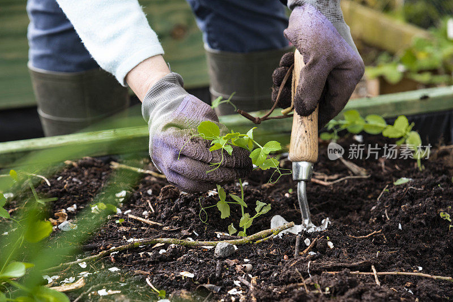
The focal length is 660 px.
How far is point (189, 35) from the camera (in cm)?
149.7
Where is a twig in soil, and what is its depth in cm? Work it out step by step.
Location: (175, 242)
Edges: (42, 271), (292, 225)
Size in pixels = √((292 - 42)² + (271 - 225)²) = 254 px
Real size ≈ 27.5 cm
Depth = focal length · real size / size in pixels = 660 · 27.5 / 254 = 71.5 cm
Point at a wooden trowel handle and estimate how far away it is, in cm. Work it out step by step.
Location: (303, 124)
Edges: (296, 50), (305, 160)
Size in pixels = √((305 - 296)² + (160 - 50)²) = 110 px
Real size ≈ 12.4 cm
Depth = focal length · real size / size in pixels = 660 · 12.4 / 110 = 74.4 cm
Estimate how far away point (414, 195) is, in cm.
81.6
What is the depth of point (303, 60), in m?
0.760
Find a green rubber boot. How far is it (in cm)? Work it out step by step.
Location: (76, 99)
Edges: (36, 100), (128, 97)
Size in pixels = √((128 - 36)² + (100 - 97)²) = 92 px
Real size ≈ 15.9 cm
Depth = focal length · real size / size in pixels = 660 · 15.9 / 92 = 114.1 cm
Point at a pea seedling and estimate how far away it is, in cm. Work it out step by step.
Location: (257, 161)
Edges: (233, 132), (246, 234)
Size in pixels = √((246 - 233)² + (234 - 132)²) = 103 px
Real size ≈ 11.1 cm
Depth = focal length · real size / size in pixels = 660 · 11.1 / 103 = 71.1 cm
